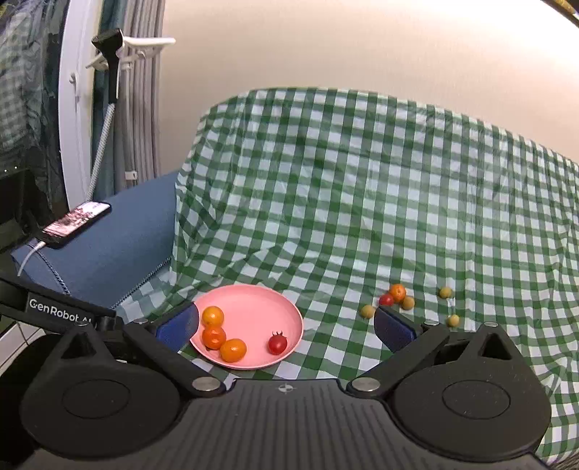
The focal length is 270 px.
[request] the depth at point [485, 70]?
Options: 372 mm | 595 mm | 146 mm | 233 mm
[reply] 595 mm
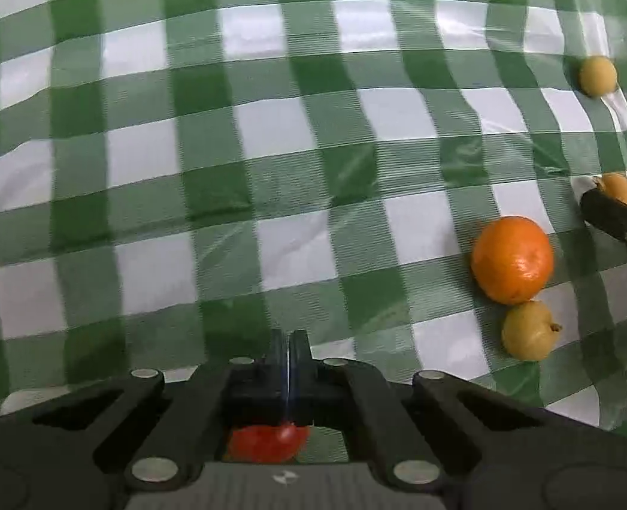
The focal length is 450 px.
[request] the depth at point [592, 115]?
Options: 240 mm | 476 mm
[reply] 240 mm
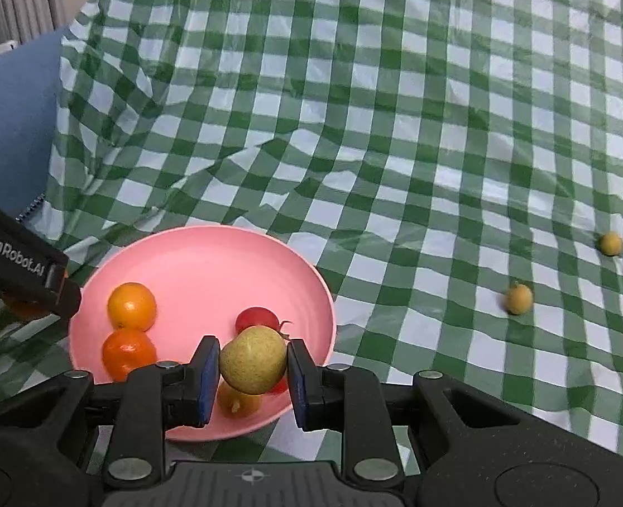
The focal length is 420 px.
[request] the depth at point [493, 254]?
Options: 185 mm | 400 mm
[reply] 400 mm
